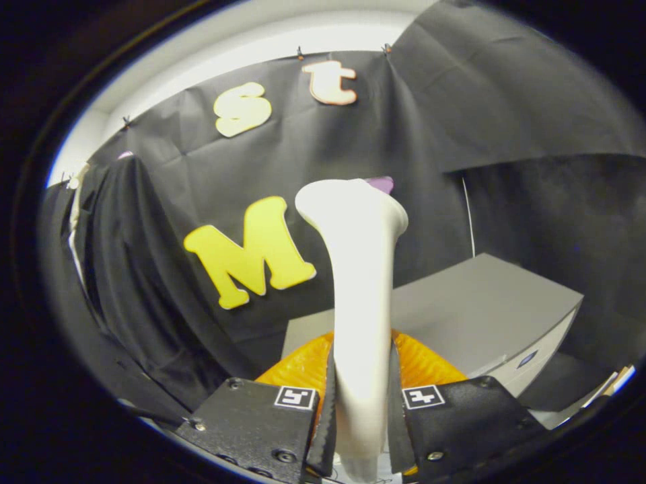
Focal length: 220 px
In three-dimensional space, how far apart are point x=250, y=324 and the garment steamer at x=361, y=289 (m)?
Approx. 0.703m.
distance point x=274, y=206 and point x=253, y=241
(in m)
Approx. 0.140m.
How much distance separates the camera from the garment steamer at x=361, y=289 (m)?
Approx. 0.123m.
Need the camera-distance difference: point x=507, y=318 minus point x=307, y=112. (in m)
Approx. -0.378m.
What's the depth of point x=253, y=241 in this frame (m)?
Approx. 0.653m.
